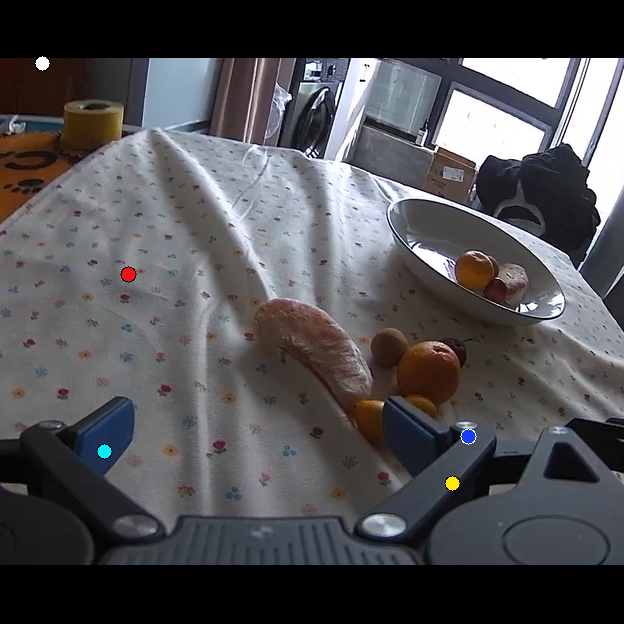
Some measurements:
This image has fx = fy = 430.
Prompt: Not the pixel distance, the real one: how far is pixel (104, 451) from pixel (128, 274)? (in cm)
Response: approx 20.1 cm

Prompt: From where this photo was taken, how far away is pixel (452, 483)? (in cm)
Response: 7.5 cm.

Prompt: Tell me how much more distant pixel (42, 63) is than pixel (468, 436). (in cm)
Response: 66.3 cm more distance.

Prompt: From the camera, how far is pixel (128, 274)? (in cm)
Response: I'd estimate 28.1 cm.

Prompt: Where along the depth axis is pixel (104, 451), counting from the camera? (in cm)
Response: It's 10.5 cm away.

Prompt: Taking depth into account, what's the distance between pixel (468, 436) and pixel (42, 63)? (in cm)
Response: Straight line: 115.3 cm.

